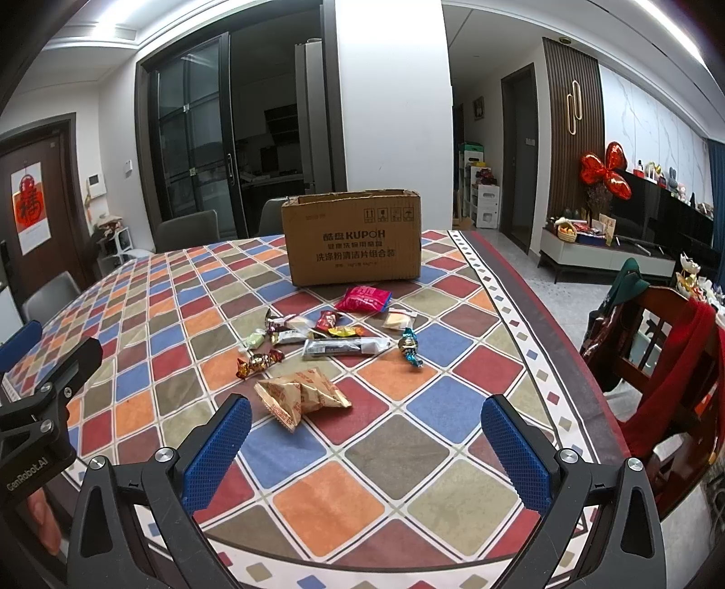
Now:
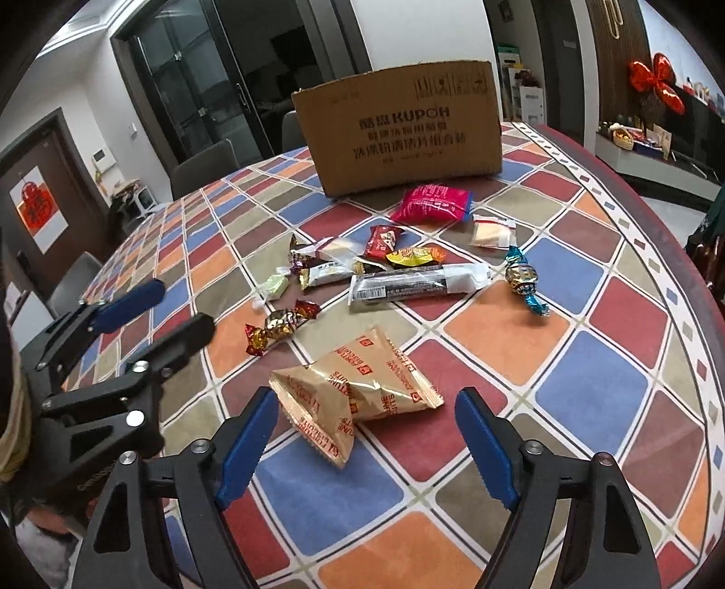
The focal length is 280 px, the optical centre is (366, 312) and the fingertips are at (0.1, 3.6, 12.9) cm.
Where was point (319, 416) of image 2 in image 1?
[283, 402]
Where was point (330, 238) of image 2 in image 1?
[293, 315]
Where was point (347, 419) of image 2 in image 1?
[298, 403]
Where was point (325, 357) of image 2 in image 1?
[288, 375]
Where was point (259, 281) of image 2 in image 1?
[242, 336]
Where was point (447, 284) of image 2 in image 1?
[361, 347]
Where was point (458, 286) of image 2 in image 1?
[368, 349]
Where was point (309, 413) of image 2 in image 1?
[277, 401]
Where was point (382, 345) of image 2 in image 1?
[320, 375]
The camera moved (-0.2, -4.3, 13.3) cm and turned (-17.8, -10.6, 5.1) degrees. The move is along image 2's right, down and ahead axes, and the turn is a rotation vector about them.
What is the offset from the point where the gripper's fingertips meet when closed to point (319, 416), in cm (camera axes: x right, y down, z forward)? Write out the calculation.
Match in image 1: (283, 402)
Lens distortion: small
Corrected for the turn = (283, 402) rotated by (17.8, 10.6, -5.1) degrees = (344, 315)
Parallax in y = 315 - 416 = -101 px
Pixels from centre = 315 - 312 = 3 px
Depth = (focal length * move down - pixels from centre * move ahead) / parallax = (280 * (-4.3) - 3 * 13.3) / (-101) = (-1204 - 39.9) / (-101) = -1243.9 / (-101) = 12.3 cm
Right of the camera: about -2.2 cm
Down from the camera: about 4.8 cm
Offset = (right, down, depth) - fingertips = (-2.2, 4.8, 12.3) - (0.1, 3.6, 12.9) = (-2.3, 1.2, -0.6) cm
Between the fingers? maybe
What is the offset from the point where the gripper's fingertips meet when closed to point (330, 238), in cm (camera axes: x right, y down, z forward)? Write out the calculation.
Match in image 1: (293, 315)
Lens distortion: too large to triangulate
Estimated depth: about 25.4 cm
Right of the camera: about -3.4 cm
Down from the camera: about -6.9 cm
Offset = (right, down, depth) - fingertips = (-3.4, -6.9, 25.4) - (0.1, 3.6, 12.9) = (-3.5, -10.5, 12.5) cm
Between the fingers? no
